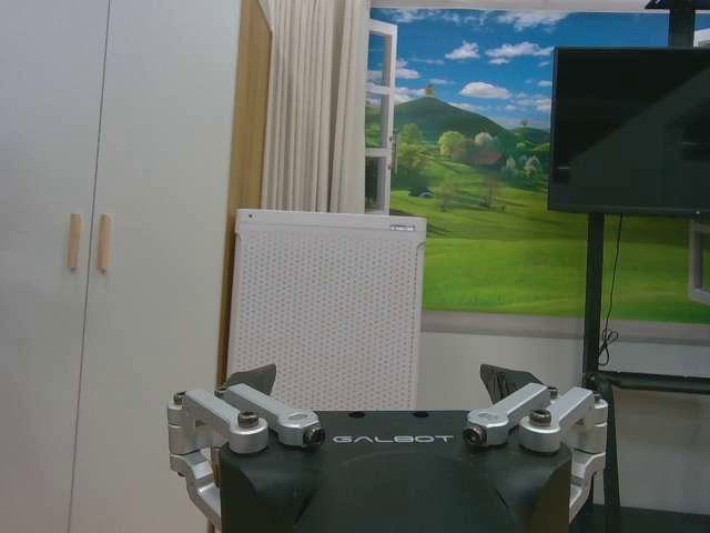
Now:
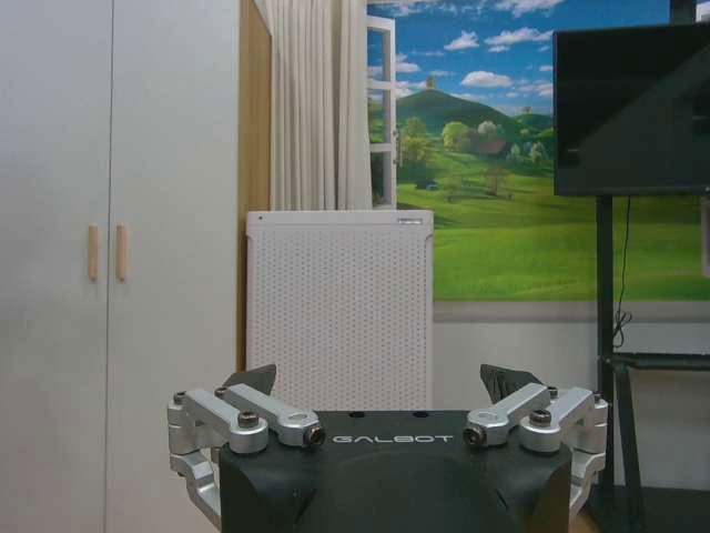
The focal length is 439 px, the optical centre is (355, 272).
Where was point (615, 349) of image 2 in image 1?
[600, 367]
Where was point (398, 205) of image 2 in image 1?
[391, 212]
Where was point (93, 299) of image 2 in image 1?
[72, 290]
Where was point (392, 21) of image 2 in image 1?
[394, 26]
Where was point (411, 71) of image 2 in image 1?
[410, 78]
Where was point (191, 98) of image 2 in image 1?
[186, 90]
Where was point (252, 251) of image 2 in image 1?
[240, 249]
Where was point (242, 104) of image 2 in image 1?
[238, 100]
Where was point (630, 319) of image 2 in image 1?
[616, 338]
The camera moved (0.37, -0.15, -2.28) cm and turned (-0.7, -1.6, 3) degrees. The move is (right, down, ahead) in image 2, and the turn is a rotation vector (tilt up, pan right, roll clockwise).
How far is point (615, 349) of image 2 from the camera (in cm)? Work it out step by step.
Match in image 1: (600, 367)
Lens distortion: small
Without the rotation = (600, 367) rotated by (0.7, 1.6, -3) degrees = (620, 349)
Shift in x = 620 − 615 = 5 px, too small to triangulate
Depth ≈ 167.8 cm
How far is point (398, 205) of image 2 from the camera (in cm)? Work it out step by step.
Match in image 1: (391, 212)
Lens distortion: small
Without the rotation = (391, 212) rotated by (0.7, 1.6, -3) degrees = (400, 204)
Shift in x = 400 − 398 = 2 px, too small to triangulate
Depth ≈ 175.2 cm
